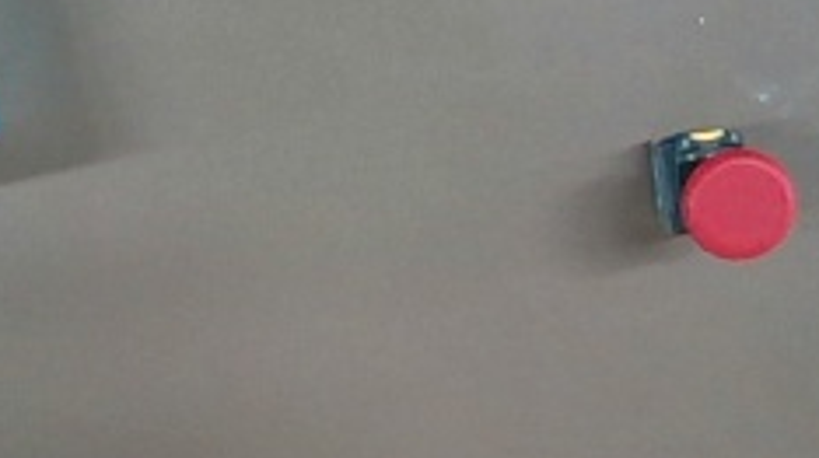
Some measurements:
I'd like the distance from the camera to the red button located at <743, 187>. The camera is 46.1 centimetres from the red button located at <743, 187>.
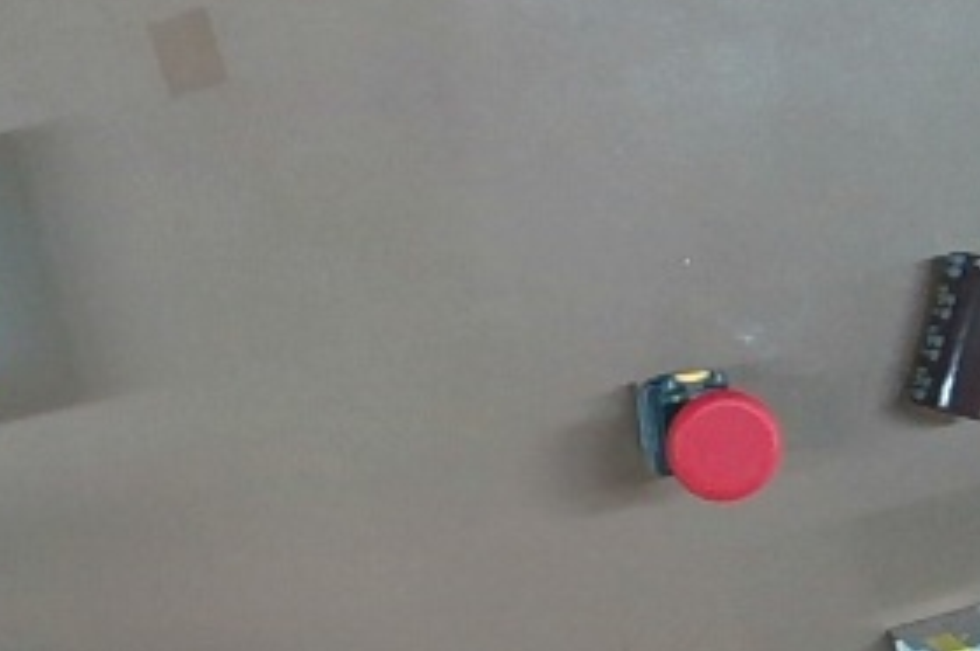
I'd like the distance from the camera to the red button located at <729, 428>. The camera is 46.1 centimetres from the red button located at <729, 428>.
